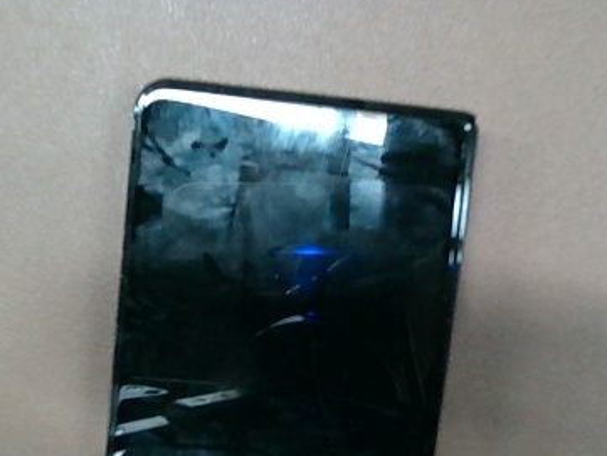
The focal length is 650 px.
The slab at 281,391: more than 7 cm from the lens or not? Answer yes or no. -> yes
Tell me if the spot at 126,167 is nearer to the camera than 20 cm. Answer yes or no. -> yes
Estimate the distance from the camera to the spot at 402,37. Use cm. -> 14.6
